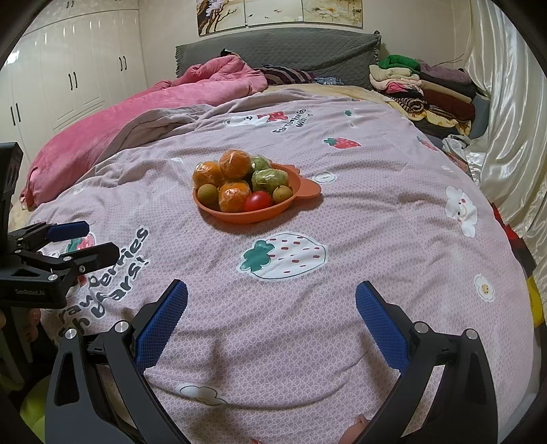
> closer one? pixel <307, 248> / the rumpled pink duvet located at <154, 102>
a: pixel <307, 248>
b: the rumpled pink duvet located at <154, 102>
a
> How far apart, point to point, are the rumpled pink duvet located at <154, 102> and the red tomato located at <258, 201>?
a: 28.5 centimetres
b: 58.1 centimetres
b
> Looking at this photo, would you say the red tomato located at <258, 201> is nearer to the camera than pixel <215, 67>?
a: Yes
b: No
a
> Quick one: depth of pixel <105, 283>?
a: 35.9 centimetres
b: 17.1 centimetres
b
> Guess how far the orange oval plate located at <303, 185> is from the lens.
a: 23.9 centimetres
b: 49.0 centimetres
c: 11.7 centimetres
a
